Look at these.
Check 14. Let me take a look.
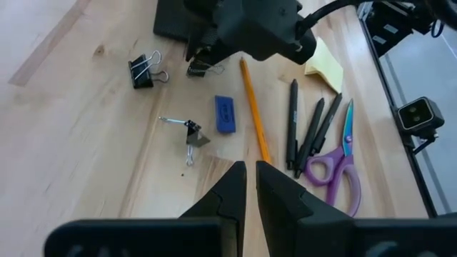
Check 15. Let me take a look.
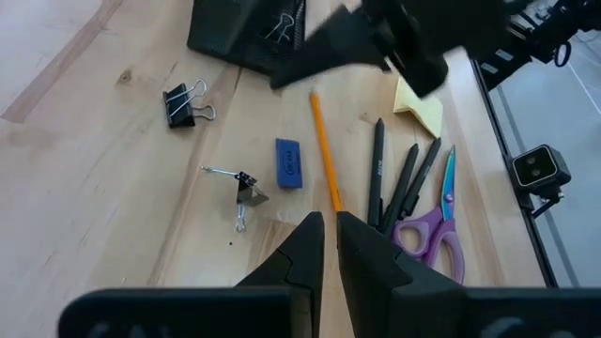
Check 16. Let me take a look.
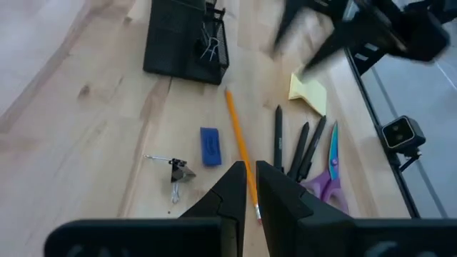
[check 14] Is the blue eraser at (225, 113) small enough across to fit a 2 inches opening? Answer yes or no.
yes
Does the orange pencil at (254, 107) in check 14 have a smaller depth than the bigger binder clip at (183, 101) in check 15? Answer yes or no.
no
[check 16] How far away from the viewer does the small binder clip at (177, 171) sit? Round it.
8 inches
